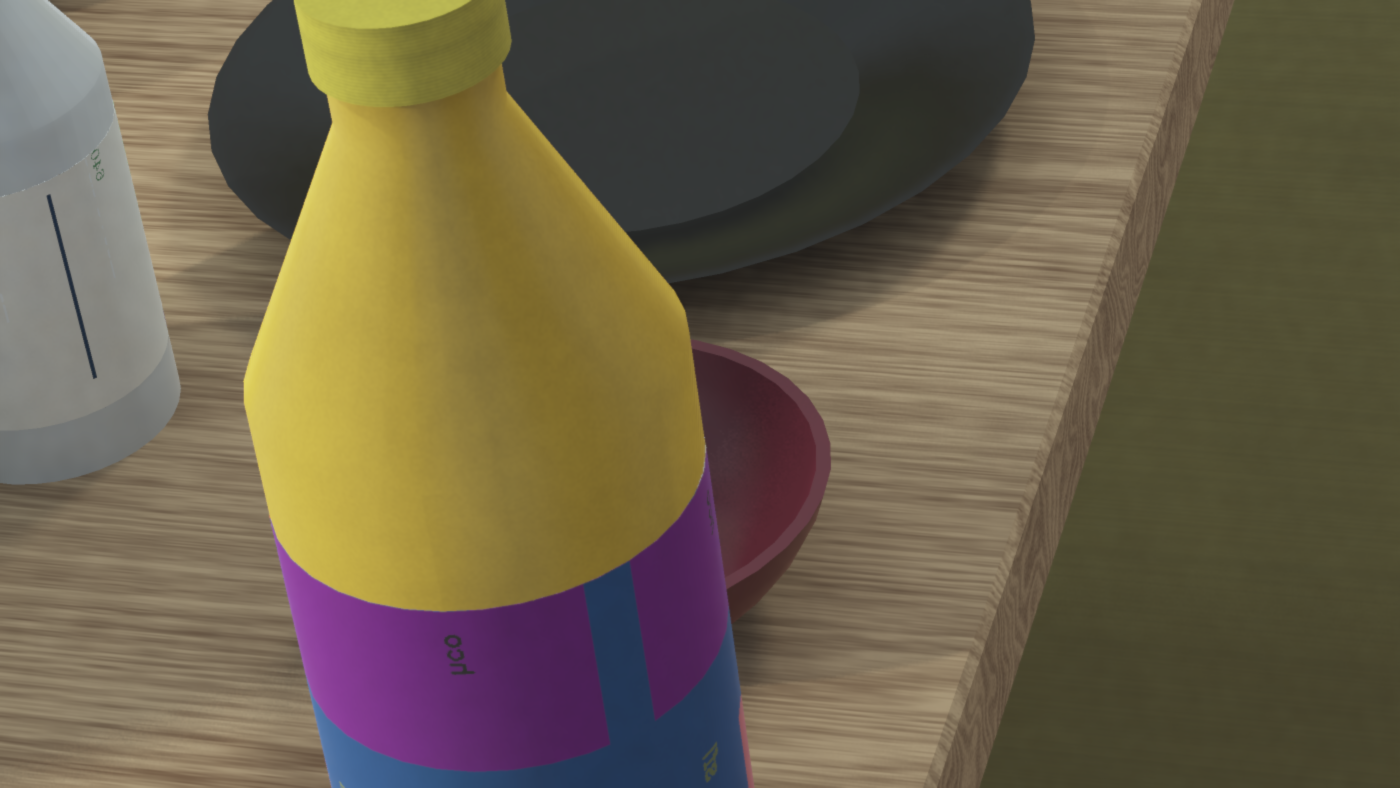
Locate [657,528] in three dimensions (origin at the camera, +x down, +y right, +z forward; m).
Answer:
(0.021, -0.006, 0.575)

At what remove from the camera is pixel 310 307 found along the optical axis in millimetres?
559

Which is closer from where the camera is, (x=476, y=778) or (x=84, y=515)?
(x=476, y=778)

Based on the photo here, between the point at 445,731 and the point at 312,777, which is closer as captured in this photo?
the point at 445,731

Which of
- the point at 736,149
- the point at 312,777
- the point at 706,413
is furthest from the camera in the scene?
the point at 736,149

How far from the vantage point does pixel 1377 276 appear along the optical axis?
1462 millimetres

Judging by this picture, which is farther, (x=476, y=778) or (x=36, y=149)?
(x=36, y=149)

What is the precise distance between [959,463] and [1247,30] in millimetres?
645

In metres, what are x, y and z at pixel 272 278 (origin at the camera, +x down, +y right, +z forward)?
(-0.027, -0.101, 0.893)

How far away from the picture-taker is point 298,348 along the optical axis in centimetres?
56.2

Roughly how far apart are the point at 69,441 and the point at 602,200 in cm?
14.5

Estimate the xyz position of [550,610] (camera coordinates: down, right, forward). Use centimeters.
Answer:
(3.3, -2.3, 56.9)

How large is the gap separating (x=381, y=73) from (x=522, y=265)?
0.121 ft

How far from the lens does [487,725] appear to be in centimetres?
58.0

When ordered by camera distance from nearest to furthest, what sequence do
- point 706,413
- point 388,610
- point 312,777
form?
point 388,610, point 312,777, point 706,413

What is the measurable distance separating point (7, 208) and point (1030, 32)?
0.849 feet

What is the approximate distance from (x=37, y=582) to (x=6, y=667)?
0.092 ft

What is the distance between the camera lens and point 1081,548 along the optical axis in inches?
62.34

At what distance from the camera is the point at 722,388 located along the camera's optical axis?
31.27 inches

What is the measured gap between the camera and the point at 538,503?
1.831ft

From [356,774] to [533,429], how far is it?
0.259 feet

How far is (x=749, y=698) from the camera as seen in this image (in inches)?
29.51

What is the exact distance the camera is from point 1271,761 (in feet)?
5.33
